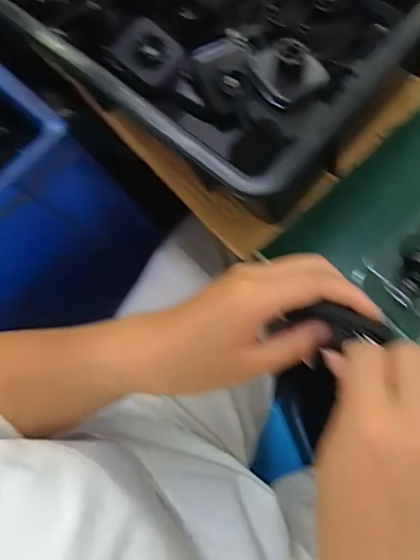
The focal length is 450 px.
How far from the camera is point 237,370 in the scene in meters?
0.26

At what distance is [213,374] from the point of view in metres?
0.27

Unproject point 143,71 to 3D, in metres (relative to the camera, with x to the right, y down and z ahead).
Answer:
(-0.050, -0.193, 0.419)

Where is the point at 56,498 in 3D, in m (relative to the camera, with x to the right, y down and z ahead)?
(-0.072, 0.112, 0.272)

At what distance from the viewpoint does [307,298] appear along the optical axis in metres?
0.24

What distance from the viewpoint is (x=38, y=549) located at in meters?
0.25

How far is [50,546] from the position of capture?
0.25 m

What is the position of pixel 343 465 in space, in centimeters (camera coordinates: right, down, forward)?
(6.5, 8.4, 20.3)

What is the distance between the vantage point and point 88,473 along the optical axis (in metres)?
0.30

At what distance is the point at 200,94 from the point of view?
0.40 m

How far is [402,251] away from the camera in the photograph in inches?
11.27

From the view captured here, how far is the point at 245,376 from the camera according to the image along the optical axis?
26.5cm
